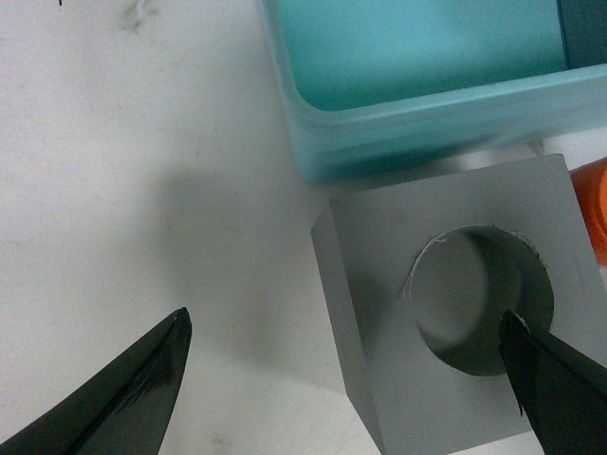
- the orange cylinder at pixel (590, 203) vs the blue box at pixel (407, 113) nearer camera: the blue box
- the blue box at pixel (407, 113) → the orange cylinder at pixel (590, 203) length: 8.3 cm
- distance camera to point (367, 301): 12.4 cm
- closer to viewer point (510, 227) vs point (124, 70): point (510, 227)
